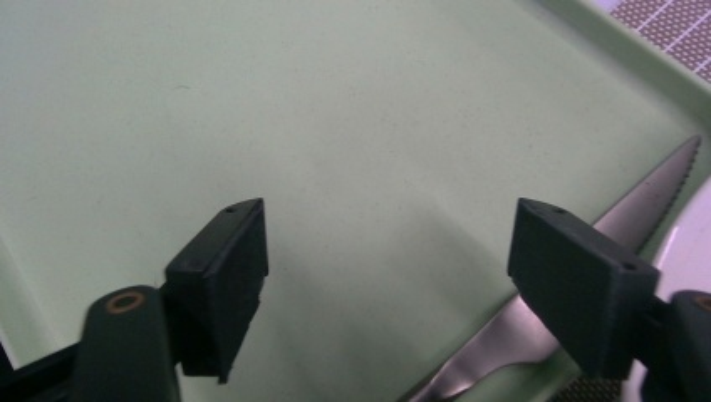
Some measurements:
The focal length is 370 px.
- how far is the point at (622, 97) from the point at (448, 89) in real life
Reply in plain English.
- I'd say 65 millimetres.
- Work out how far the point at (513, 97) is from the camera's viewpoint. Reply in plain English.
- Roughly 144 millimetres from the viewpoint.
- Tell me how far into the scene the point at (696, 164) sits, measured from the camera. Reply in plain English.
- 126 millimetres.
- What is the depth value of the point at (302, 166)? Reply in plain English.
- It's about 154 millimetres away.
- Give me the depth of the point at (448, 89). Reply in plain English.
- I'd say 149 millimetres.
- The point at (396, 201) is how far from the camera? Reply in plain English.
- About 145 millimetres from the camera.
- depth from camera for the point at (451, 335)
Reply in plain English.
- About 133 millimetres from the camera.
